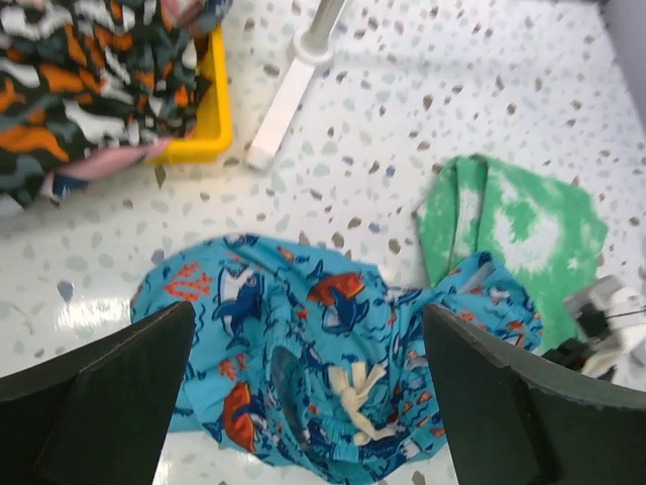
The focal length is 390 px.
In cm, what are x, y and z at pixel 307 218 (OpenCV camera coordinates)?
(-2.6, -3.2, 46.1)

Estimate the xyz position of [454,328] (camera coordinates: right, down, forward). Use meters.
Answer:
(0.038, 0.025, 0.119)

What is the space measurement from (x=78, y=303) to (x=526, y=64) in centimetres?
70.0

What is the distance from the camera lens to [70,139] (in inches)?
12.52

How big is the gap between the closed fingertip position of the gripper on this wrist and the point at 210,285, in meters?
0.232

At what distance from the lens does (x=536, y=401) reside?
71 mm

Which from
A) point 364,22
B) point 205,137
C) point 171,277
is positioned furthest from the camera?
point 364,22

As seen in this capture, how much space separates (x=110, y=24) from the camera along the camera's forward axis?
328 mm

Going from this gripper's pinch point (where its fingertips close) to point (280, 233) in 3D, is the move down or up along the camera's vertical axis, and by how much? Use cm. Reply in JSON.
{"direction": "up", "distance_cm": 3.8}

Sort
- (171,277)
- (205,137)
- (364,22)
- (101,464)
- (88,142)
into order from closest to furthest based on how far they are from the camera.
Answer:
(101,464), (88,142), (171,277), (205,137), (364,22)

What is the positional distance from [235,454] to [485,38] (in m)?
0.667

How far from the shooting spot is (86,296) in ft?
1.255

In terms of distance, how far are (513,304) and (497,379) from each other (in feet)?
1.336

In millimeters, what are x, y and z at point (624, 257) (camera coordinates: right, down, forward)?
(434, 17, 573)

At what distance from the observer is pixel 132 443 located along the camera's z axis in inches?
3.95

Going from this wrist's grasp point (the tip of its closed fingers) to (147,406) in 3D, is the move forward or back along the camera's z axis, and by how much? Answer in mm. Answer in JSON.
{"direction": "back", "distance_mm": 40}

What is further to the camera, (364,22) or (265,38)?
(364,22)

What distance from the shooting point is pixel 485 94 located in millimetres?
581

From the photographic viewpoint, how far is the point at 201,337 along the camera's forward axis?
34.5cm

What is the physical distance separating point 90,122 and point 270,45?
26.8cm

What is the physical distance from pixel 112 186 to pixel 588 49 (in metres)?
0.774

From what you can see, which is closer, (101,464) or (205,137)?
(101,464)

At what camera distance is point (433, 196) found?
1.603ft

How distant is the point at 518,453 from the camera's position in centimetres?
7.5

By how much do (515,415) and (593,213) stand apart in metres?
0.546

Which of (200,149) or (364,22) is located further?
(364,22)

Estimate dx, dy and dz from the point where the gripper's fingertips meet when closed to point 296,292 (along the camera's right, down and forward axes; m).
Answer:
(-0.025, 0.023, 0.249)
